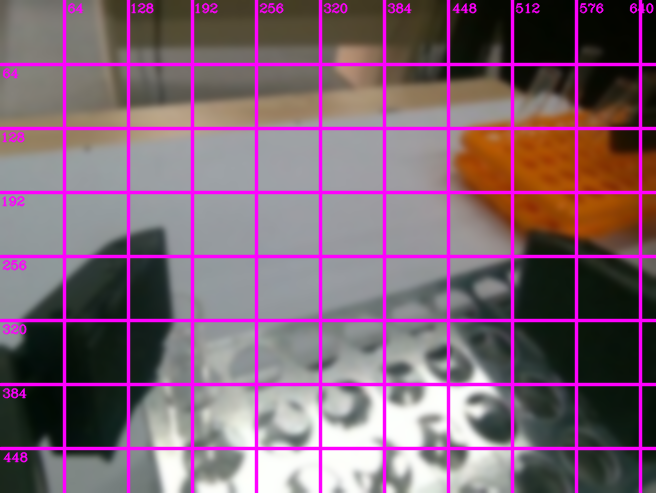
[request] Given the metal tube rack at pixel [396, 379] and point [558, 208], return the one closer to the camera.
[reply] The metal tube rack at pixel [396, 379]
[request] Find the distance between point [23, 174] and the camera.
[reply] 12.7 inches
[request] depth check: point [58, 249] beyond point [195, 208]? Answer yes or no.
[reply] No
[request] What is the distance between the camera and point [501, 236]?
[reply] 14.5 inches
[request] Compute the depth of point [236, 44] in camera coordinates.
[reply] 58.9 inches
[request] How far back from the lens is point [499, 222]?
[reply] 15.0 inches
